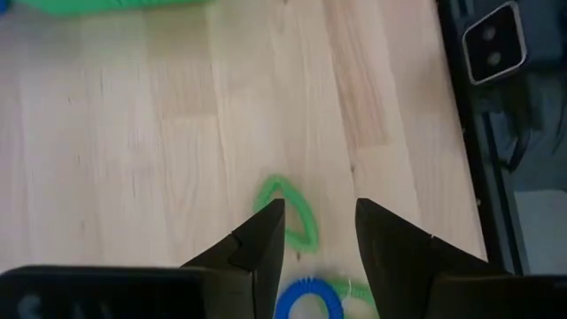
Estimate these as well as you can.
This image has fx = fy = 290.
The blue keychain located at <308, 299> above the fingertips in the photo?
No
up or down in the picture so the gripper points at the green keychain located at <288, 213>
Down
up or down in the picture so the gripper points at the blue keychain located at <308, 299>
Down
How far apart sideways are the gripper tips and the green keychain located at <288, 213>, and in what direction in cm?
Left by 0.9cm
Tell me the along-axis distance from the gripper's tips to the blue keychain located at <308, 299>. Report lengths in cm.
Roughly 5.8cm
